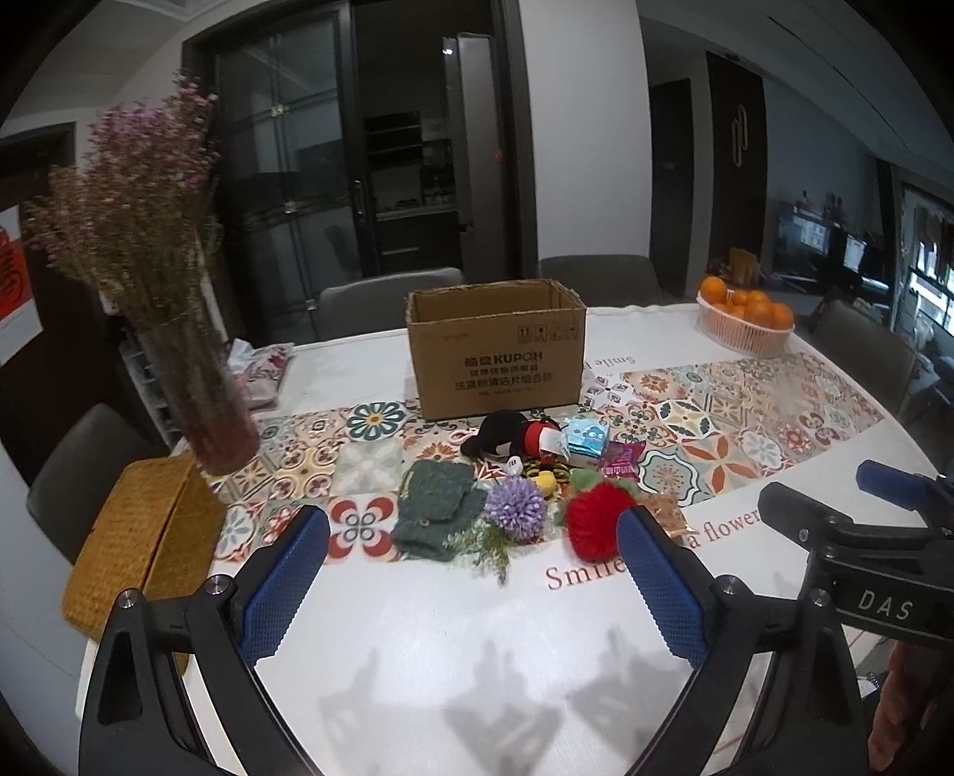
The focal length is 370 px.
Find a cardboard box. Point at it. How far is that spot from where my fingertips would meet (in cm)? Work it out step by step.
Where the fingertips would meet: pixel (472, 501), depth ≈ 13.1 cm
Cardboard box: pixel (498, 350), depth ≈ 46.1 cm
Ahead = object depth - fingertip depth = 46.1 - 13.1 = 33.0 cm
Right of the fingertips ≈ 3.3 cm
Down from the fingertips ≈ -10.6 cm
Distance = √(ahead² + right² + down²) = √(33.0² + 3.3² + (-10.6)²) = 34.8 cm
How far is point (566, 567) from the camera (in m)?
0.321
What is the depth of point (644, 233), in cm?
149.9
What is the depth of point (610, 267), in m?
0.874
